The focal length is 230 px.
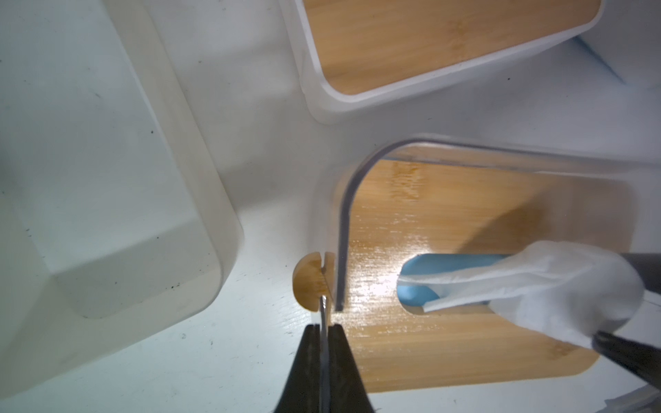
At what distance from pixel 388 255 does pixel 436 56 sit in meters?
0.10

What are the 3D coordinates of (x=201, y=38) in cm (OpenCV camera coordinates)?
(-8.2, -10.2, 15.3)

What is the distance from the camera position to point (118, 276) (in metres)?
0.16

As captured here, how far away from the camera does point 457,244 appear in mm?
113

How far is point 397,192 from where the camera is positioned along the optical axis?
0.340 ft

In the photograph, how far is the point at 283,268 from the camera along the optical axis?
177mm

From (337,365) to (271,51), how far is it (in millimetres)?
175

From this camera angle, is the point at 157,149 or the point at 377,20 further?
the point at 157,149

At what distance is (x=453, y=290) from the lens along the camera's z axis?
0.375 feet

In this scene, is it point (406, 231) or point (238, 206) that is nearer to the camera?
point (406, 231)

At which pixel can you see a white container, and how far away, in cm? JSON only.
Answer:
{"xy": [107, 179], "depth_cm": 15.3}

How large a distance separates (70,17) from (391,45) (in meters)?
0.19

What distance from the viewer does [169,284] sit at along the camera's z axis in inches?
6.51

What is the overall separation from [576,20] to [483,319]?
0.16 m

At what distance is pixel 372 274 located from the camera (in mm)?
107

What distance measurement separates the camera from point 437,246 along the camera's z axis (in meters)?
0.11

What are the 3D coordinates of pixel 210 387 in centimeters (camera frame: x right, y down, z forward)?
(-9.0, 13.3, 17.9)

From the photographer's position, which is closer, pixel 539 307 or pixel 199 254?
pixel 539 307
